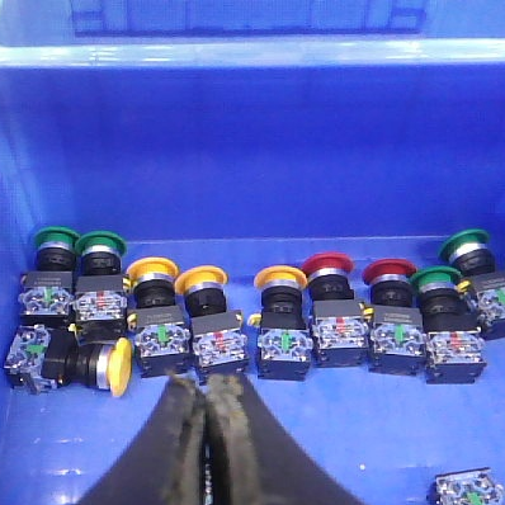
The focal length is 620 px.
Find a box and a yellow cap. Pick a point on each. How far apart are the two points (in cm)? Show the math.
Box: pixel (114, 26), depth ≈ 64.2 cm
Yellow cap: pixel (196, 275), depth ≈ 43.6 cm
Offset in the image plane ≈ 27.0 cm
Depth offset = 64.2 − 43.6 = 20.6 cm
Distance = √(offset in the image plane² + depth offset²) = √(27.0² + 20.6²) = 34.0 cm
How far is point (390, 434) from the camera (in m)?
0.40
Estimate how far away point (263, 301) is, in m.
0.44
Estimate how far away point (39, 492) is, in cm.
36.8
